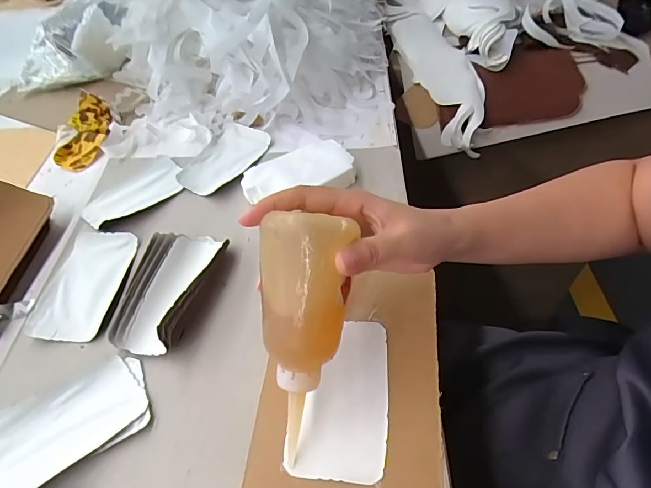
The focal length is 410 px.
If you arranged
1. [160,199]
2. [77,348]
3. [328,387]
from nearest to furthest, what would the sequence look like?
[328,387] → [77,348] → [160,199]

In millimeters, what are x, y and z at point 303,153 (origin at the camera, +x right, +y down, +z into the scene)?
(-24, -101, 454)

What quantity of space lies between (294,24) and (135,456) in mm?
503

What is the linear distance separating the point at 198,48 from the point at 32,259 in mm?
332

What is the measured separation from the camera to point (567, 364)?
428 mm

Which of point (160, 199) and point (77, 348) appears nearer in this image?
point (77, 348)

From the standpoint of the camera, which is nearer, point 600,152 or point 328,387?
point 328,387

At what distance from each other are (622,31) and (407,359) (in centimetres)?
66.8

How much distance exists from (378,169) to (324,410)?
28.3 centimetres

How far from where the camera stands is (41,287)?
15.58 inches

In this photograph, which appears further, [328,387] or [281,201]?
[328,387]

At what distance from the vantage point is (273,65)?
50.0cm

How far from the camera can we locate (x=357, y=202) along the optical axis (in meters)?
0.29

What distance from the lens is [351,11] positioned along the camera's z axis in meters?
0.59

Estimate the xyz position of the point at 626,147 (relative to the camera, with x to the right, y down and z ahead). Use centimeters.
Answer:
(46.2, -14.9, 62.8)

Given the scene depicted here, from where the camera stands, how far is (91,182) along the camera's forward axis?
0.49m

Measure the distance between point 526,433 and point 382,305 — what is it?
173mm

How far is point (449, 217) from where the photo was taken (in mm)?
319

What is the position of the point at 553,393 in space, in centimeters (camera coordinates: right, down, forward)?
(21.4, 14.0, 38.4)

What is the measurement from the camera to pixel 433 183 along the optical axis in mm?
689

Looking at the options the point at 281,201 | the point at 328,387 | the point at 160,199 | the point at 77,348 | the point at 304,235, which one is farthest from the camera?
the point at 160,199

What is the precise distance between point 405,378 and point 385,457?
0.06 m

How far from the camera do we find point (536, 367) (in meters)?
0.43
